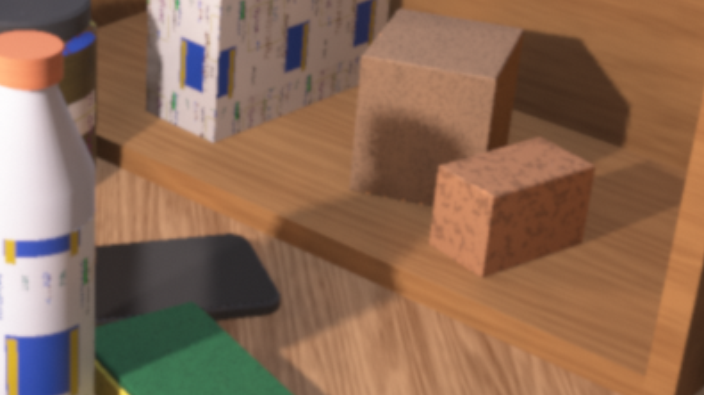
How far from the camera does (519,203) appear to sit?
2.696 ft

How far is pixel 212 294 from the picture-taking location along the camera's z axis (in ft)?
2.640

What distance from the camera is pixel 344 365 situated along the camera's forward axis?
773 mm

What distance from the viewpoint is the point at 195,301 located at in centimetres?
79.7

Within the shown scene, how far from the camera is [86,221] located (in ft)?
2.142

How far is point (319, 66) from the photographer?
0.997 metres

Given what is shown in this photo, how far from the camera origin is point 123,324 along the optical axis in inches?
29.09
